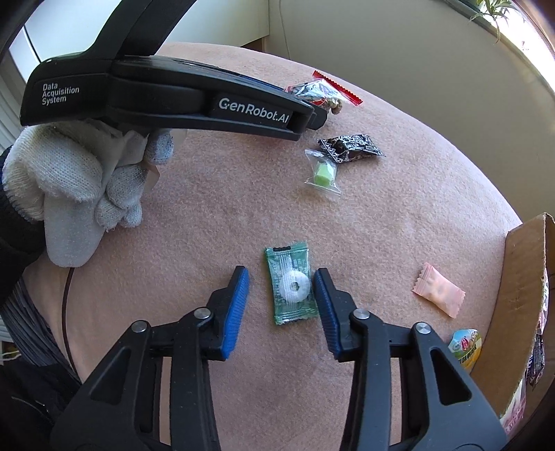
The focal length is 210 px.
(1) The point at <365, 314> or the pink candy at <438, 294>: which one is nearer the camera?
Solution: The point at <365, 314>.
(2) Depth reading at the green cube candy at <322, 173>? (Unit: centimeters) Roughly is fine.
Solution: Approx. 14 centimeters.
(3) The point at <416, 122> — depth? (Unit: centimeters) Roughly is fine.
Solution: Approx. 18 centimeters.
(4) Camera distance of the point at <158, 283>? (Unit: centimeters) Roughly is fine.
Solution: Approx. 12 centimeters.
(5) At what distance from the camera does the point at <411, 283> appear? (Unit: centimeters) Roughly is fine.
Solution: Approx. 12 centimeters.
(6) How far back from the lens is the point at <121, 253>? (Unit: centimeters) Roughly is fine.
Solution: Approx. 13 centimeters.
